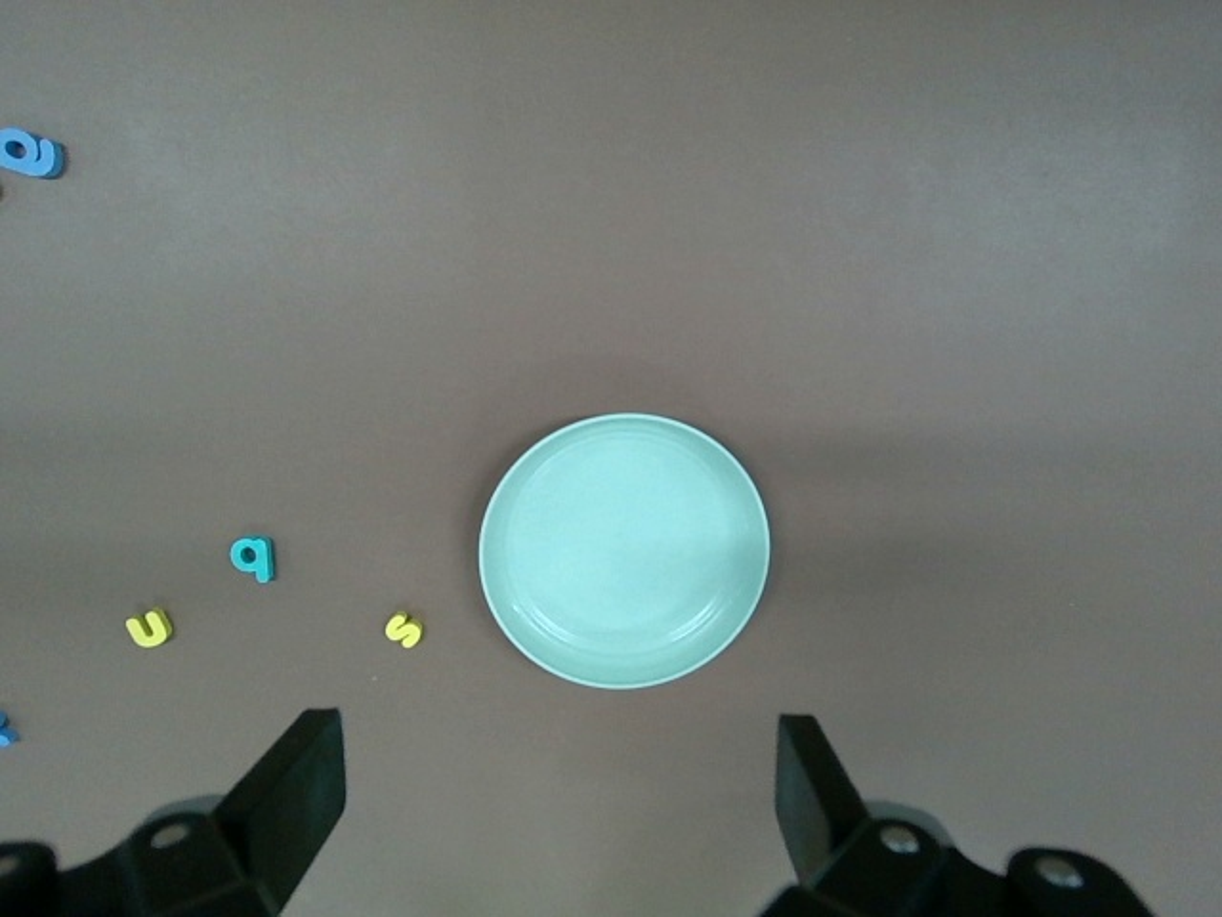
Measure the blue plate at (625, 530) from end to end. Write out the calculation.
Physical size ≈ 19.8 cm
Edges: (480, 552), (768, 552)
Size in pixels = 768 - 480 = 288 px
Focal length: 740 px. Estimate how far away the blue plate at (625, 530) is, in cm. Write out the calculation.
Distance from the camera = focal length × physical size / size in pixels = 740 × 19.8 / 288 = 50.9 cm
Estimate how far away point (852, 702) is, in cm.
56.8
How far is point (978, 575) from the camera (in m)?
0.551
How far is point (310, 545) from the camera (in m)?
0.513
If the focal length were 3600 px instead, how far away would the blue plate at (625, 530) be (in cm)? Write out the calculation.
Distance from the camera = focal length × physical size / size in pixels = 3600 × 19.8 / 288 = 247.5 cm
